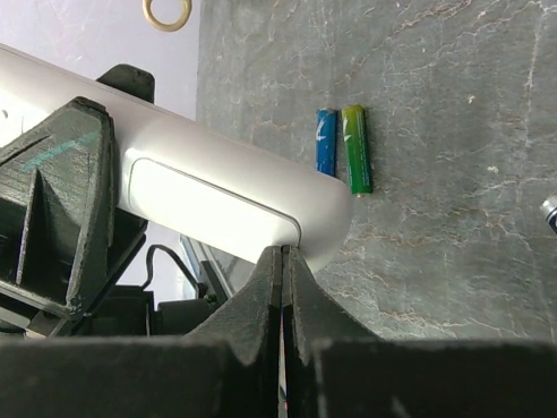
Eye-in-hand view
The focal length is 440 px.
Operator: the depth at point (48, 131)?
a: 13.7 cm
b: 54.7 cm
c: 109.3 cm
d: 27.4 cm
Robot: a
Operator: Which is farther out, point (136, 347) or point (221, 211)?
a: point (221, 211)
b: point (136, 347)
Robot: a
Operator: camera distance: point (222, 313) less than point (111, 127)?
a: Yes
b: No
Robot: a
Operator: I'd like the distance from the camera to point (288, 280).
a: 11.2 cm
b: 26.3 cm
c: 7.3 cm
d: 17.2 cm
Robot: a
Operator: Calculate the distance from point (136, 347) to point (288, 280).
a: 7.9 cm
b: 11.8 cm
Robot: a
Operator: Quick one: depth of point (8, 365)?
a: 7.5 cm
b: 5.0 cm
c: 3.4 cm
d: 2.3 cm
Robot: c
